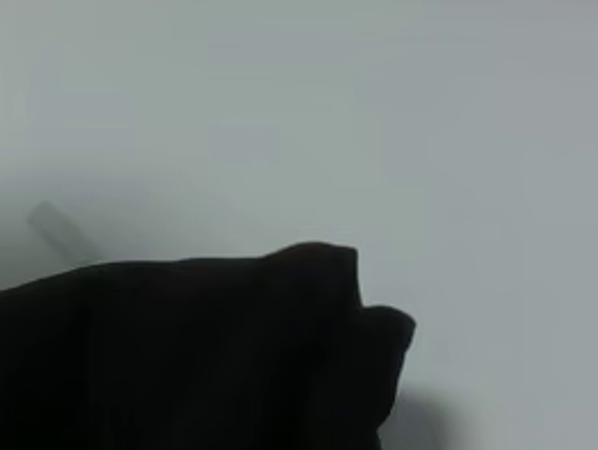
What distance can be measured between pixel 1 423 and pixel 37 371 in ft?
0.061

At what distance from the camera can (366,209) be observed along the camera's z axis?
19.65 inches

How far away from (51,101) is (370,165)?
12.4 centimetres

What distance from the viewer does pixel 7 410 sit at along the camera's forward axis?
1.253 feet

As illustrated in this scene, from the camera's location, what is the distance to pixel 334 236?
19.23 inches

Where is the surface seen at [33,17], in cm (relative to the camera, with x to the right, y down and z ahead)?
(-10.7, -8.4, 55.5)

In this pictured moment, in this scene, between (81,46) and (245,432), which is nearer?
(245,432)

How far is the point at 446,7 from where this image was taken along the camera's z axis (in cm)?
57.7

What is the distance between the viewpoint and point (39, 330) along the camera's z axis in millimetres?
395

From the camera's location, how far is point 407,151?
520mm

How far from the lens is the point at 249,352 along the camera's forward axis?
40.4cm

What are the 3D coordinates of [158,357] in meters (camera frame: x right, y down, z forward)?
(-0.041, 0.039, 0.404)

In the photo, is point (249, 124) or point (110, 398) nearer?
point (110, 398)

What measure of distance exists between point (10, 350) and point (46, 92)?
0.163 metres

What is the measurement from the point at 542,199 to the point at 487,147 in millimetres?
31

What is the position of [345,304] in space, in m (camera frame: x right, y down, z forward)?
(0.014, 0.024, 0.424)

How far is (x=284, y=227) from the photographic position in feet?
1.609

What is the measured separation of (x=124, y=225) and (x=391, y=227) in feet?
0.310

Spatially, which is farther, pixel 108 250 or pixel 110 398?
pixel 108 250

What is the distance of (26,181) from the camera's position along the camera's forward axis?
496 mm
